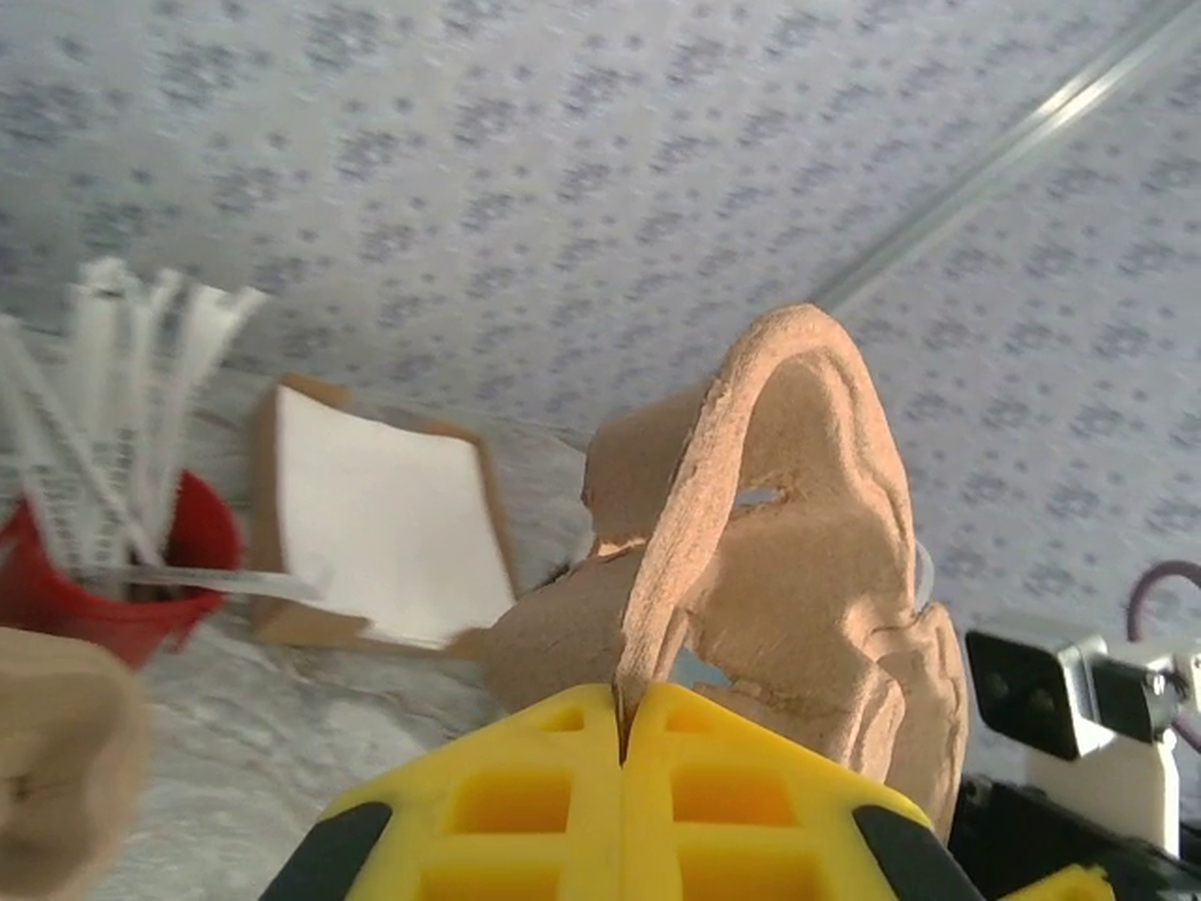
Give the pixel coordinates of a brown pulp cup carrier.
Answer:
(798, 545)
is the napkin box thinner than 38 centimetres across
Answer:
yes
